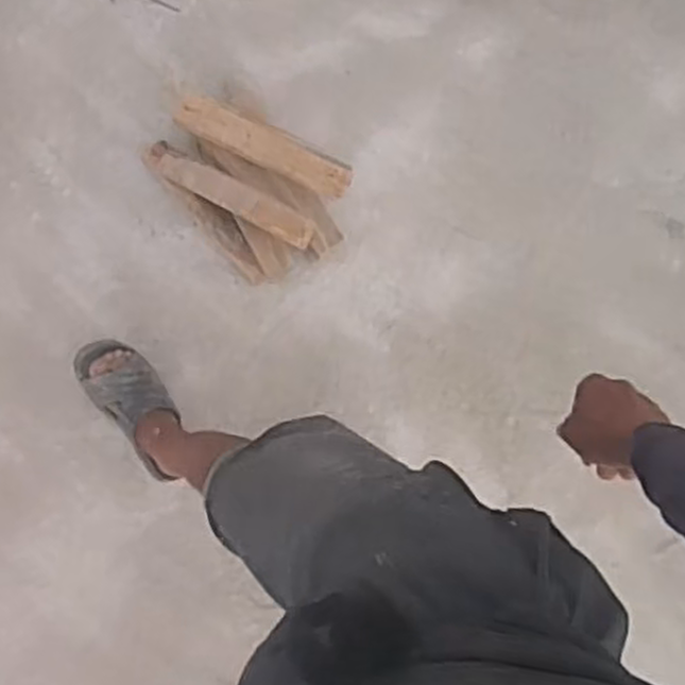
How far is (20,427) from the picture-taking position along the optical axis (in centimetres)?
154.7

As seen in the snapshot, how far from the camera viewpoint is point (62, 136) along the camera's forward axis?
1.51 meters

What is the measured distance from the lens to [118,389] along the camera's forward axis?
54.83 inches

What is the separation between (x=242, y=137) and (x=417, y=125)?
1.130 ft

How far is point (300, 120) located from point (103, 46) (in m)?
0.42

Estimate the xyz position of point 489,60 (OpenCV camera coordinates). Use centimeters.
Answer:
(27.9, -54.2, 153.0)

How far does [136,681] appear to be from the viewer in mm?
1540

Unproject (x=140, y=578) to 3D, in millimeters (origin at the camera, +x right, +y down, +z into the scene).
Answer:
(-373, 427, 1525)

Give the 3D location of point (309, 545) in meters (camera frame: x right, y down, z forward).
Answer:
(-0.029, 0.169, 0.710)

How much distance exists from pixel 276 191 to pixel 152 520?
64.5 cm

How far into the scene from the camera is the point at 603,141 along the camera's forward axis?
5.245 ft

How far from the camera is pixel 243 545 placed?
2.801 feet

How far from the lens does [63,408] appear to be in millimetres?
1543

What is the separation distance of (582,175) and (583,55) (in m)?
0.23

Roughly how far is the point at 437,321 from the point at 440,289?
0.198 feet

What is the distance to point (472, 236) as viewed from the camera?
1.54 meters

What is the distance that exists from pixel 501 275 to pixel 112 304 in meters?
0.75

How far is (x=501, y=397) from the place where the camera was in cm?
155.1
